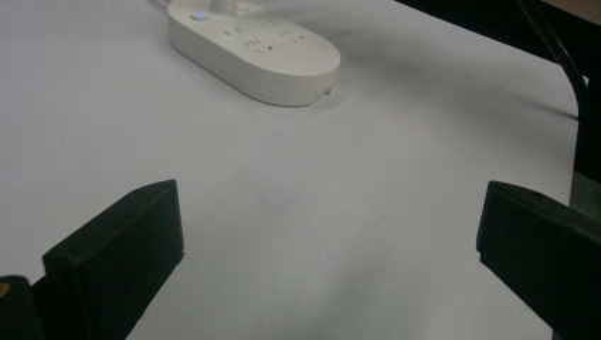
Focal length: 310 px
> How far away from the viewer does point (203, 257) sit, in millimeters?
153
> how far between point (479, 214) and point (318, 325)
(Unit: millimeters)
142
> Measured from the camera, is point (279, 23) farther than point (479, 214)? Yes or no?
Yes.
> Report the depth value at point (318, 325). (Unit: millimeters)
141
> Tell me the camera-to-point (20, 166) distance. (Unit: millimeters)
170
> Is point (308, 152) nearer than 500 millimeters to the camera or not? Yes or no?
Yes.
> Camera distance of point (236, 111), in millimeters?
239
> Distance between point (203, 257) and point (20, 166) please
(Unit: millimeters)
118
